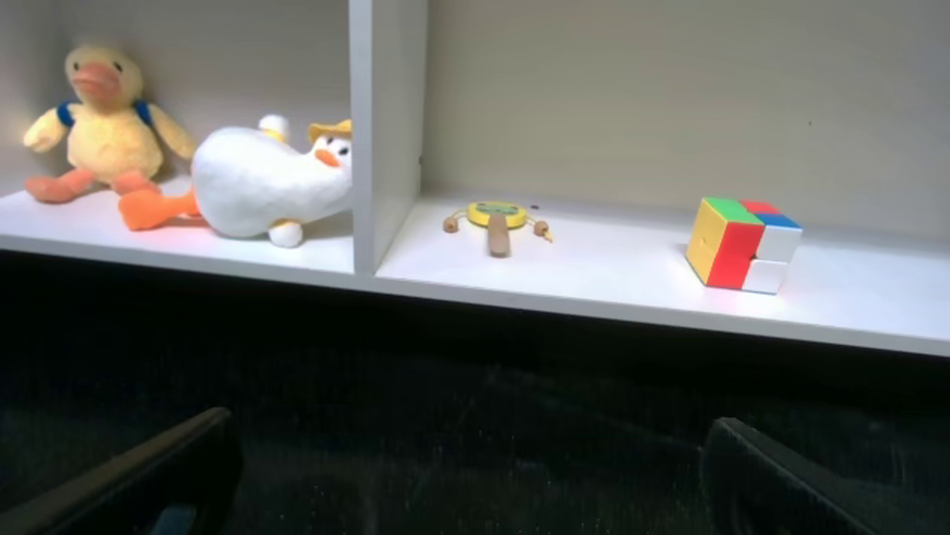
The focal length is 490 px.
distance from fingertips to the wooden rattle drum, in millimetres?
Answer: 314
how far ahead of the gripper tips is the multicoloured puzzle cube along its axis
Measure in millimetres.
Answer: 222
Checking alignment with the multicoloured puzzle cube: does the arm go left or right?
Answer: right
